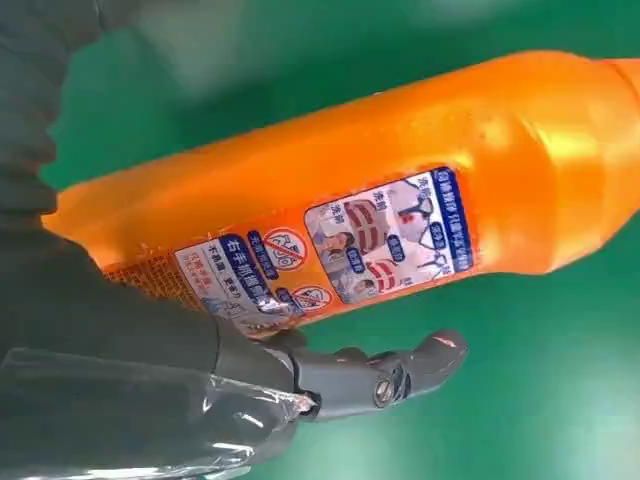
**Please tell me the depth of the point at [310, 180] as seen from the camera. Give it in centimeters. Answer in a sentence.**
I'd estimate 14.0cm.

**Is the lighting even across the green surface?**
No, there are bright glare patches and darker shadowed areas on it.

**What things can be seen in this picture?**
An orange bottle with printed labels, a dark grey robotic hand partly covered in clear film, and a green surface.

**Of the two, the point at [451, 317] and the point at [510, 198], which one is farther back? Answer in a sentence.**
I'd go with the point at [451, 317].

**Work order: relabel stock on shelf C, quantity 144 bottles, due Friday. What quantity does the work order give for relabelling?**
144 bottles

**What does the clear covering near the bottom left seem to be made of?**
Thin transparent plastic

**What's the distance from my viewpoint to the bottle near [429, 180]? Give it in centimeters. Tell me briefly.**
Roughly 13.5cm from the viewpoint.

